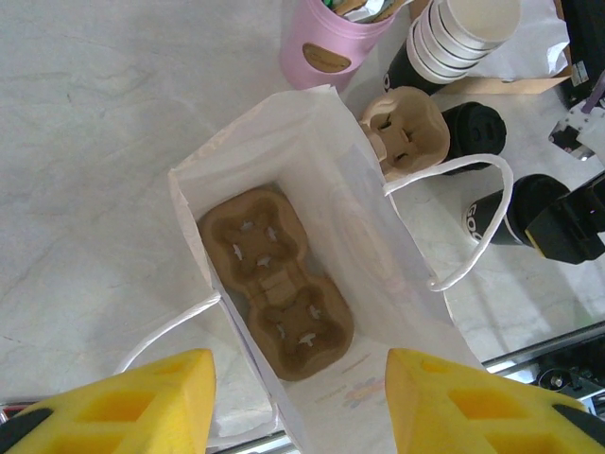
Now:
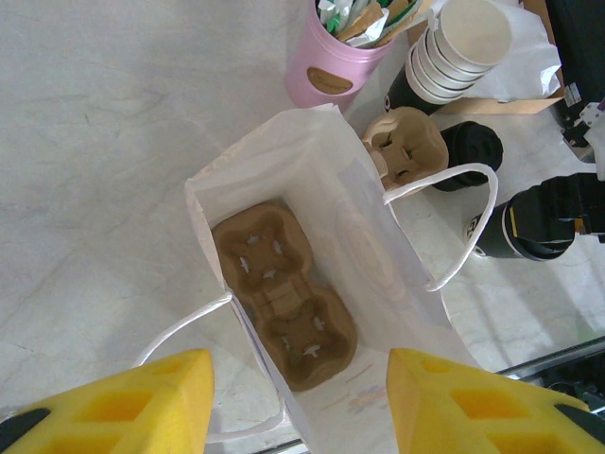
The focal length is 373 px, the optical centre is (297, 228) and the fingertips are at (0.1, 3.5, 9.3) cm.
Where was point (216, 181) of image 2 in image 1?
[202, 169]
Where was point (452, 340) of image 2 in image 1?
[452, 336]
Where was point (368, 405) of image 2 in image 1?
[364, 399]
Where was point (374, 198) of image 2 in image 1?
[374, 187]
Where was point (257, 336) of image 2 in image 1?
[248, 333]
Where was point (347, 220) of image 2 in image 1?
[344, 209]
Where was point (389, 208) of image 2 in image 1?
[390, 199]
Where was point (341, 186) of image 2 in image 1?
[338, 173]
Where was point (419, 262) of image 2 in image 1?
[421, 257]
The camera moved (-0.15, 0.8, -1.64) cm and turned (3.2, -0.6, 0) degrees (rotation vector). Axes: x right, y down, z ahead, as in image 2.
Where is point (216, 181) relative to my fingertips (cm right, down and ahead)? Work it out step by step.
Same point in image 1: (202, 169)
Lens distortion: small
Without the rotation = (202, 169) rotated by (-3.2, 0.6, 0) degrees = (207, 190)
Disparity in x = 207 - 216 = -9 px, too small to triangulate
Depth ≈ 24.6 cm
Right of the camera = (x - centre x) * depth / focal length = (216 - 297) * 24.6 / 373 = -5.3 cm
Down from the camera = (y - centre y) * depth / focal length = (181 - 228) * 24.6 / 373 = -3.1 cm
From the fingertips = (right, down, depth) - fingertips = (-5.3, -3.1, 24.6) - (0.1, 3.5, 9.3) = (-5.4, -6.6, 15.3) cm
Between the fingers? no
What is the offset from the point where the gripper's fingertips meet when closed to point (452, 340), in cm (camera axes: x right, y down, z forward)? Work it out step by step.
Same point in image 1: (452, 336)
Lens distortion: small
Without the rotation = (452, 336) rotated by (-3.2, 0.6, 0) degrees = (459, 360)
Disparity in y = 360 - 340 = 20 px
Pixels from centre = 360 - 228 = 132 px
Depth = (focal length * move down - pixels from centre * move ahead) / disparity = (373 * 0.8 - 132 * (-1.64)) / 20 = (298.4 - (-216.48)) / 20 = 514.88 / 20 = 25.7 cm
Right of the camera = (x - centre x) * depth / focal length = (452 - 297) * 25.7 / 373 = 10.7 cm
Down from the camera = (y - centre y) * depth / focal length = (340 - 228) * 25.7 / 373 = 7.7 cm
From the fingertips = (right, down, depth) - fingertips = (10.7, 7.7, 25.7) - (0.1, 3.5, 9.3) = (10.6, 4.2, 16.4) cm
Between the fingers? no
